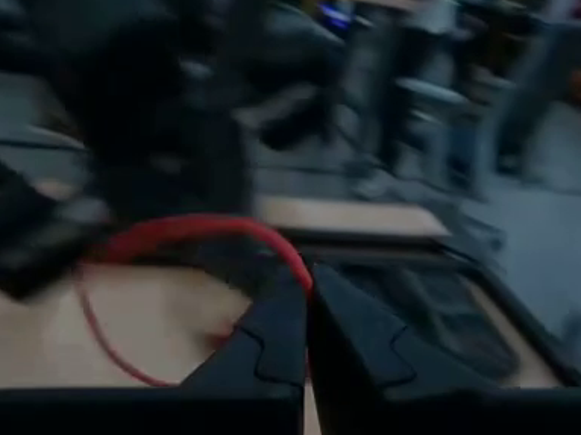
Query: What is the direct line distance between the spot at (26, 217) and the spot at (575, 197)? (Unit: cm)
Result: 372.6
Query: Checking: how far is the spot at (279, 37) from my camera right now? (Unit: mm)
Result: 229
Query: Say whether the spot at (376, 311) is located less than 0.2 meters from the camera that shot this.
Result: yes
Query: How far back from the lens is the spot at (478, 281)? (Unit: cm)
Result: 66.1
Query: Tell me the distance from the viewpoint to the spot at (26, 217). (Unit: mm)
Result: 199
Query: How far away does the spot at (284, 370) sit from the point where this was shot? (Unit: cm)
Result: 6.2
